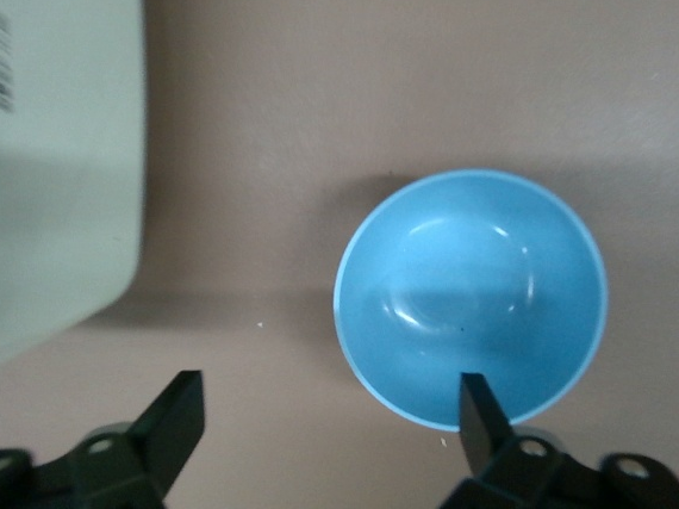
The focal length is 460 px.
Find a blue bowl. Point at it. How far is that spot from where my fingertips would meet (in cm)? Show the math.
Where the fingertips would meet: pixel (330, 402), depth ~ 16.4 cm
Blue bowl: pixel (471, 273), depth ~ 26.8 cm
Forward = object depth - fingertip depth = 26.8 - 16.4 = 10.4 cm
Right of the fingertips ~ 7.5 cm
Down from the fingertips ~ -3.6 cm
Distance = sqrt(forward**2 + right**2 + down**2) = sqrt(10.4**2 + 7.5**2 + (-3.6)**2) = 13.3 cm
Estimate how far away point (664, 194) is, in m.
0.268
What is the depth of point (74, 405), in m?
0.291
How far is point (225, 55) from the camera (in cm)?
26.2
